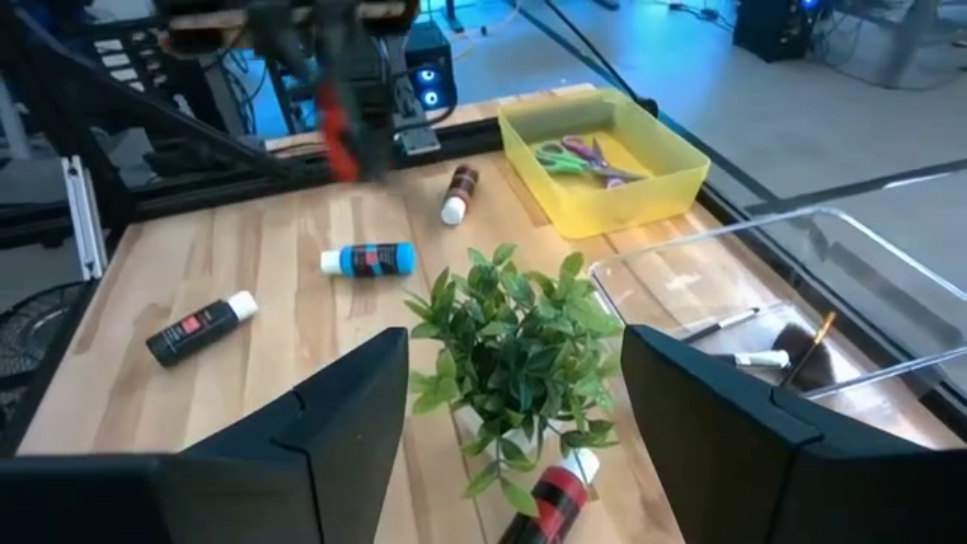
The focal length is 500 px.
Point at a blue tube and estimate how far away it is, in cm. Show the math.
Location: (370, 257)
Edges: (320, 262), (415, 258)
Span in pixels = sqrt((415 - 320)**2 + (262 - 258)**2) = 95 px
Actual span ~ 10.4 cm
Distance from the camera = focal length * actual span / span in pixels = 500 * 10.4 / 95 = 54.7 cm
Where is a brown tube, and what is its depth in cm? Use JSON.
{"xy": [455, 194], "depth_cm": 61.0}
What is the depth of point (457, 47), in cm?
365.7
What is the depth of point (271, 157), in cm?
67.4
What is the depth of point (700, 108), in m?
2.694
